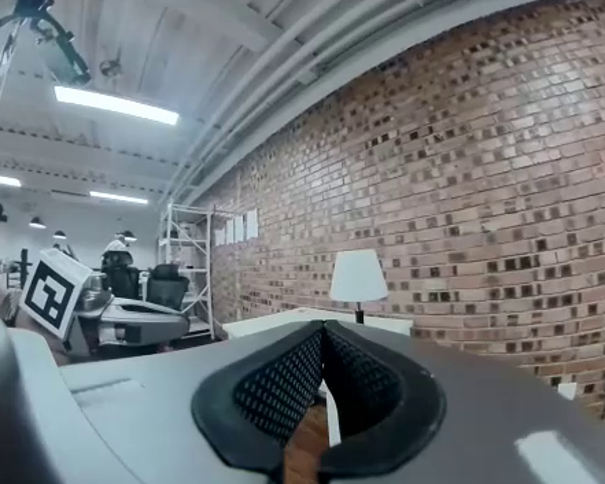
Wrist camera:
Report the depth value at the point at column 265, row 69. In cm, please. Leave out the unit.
162
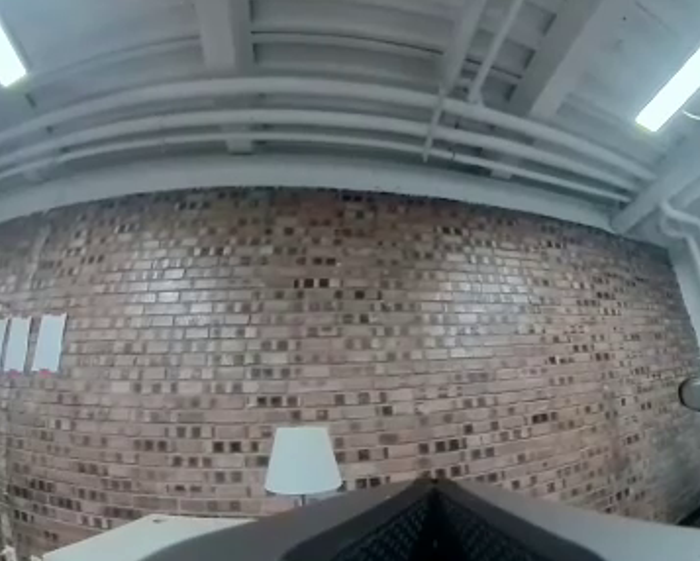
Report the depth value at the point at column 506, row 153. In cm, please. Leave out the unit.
172
